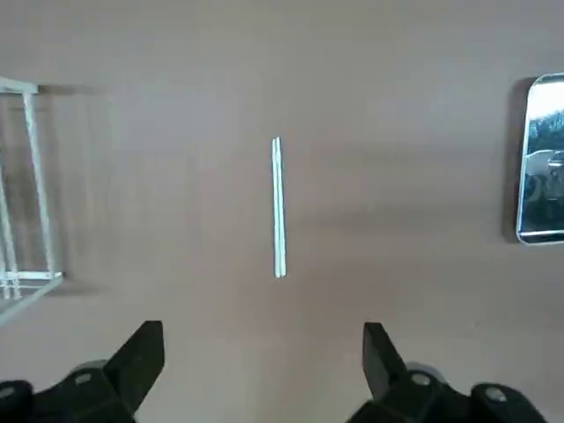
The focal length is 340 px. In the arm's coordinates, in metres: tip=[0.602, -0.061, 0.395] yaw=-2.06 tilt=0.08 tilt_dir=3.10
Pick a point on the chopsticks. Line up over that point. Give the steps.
Chopsticks: pixel (278, 207)
Spot straight below the gripper: (273, 198)
Offset right in the image ≈ 0.006 m
Offset up in the image ≈ -0.016 m
Image right, in the arm's axes = (cos(yaw), sin(yaw)) = (cos(-2.06), sin(-2.06)) = (-0.470, -0.883)
Image up, in the arm's axes = (-sin(yaw), cos(yaw)) = (0.883, -0.470)
Move = offset right × image right + offset up × image up = 0.006 × (-0.470, -0.883) + (-0.016) × (0.883, -0.470) = (-0.017, 0.002) m
Goal = tip + move = (0.602, -0.061) + (-0.017, 0.002) = (0.585, -0.059) m
Length of the move = √((-0.017)² + 0.002²) = 0.017 m
Lined up before moving (within 0.02 m)? 0.017 < 0.02, so yes
